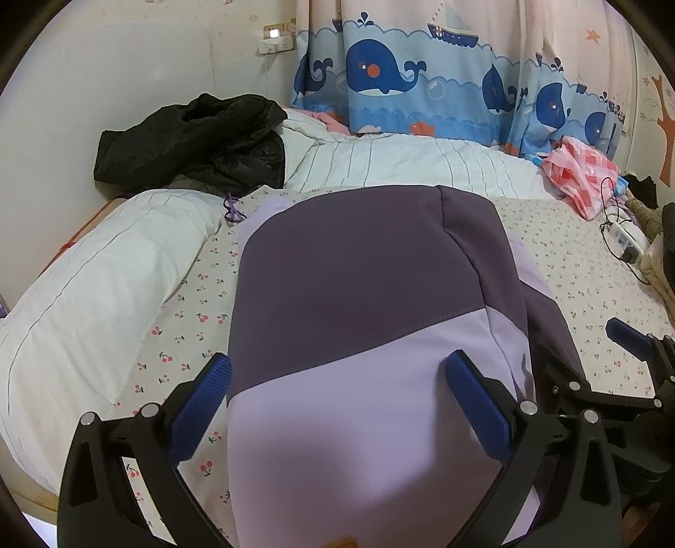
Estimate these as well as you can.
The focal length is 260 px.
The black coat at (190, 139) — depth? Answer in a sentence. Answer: Along the camera's viewing axis, the black coat at (190, 139) is 0.448m out.
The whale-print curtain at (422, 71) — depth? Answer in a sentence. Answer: Along the camera's viewing axis, the whale-print curtain at (422, 71) is 0.683m out.
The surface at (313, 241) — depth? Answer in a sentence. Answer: Along the camera's viewing axis, the surface at (313, 241) is 0.179m out.
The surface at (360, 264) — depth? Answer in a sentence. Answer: Along the camera's viewing axis, the surface at (360, 264) is 0.154m out.
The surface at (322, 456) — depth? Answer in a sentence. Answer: Along the camera's viewing axis, the surface at (322, 456) is 0.099m out.
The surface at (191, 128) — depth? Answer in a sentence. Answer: Along the camera's viewing axis, the surface at (191, 128) is 0.440m out.
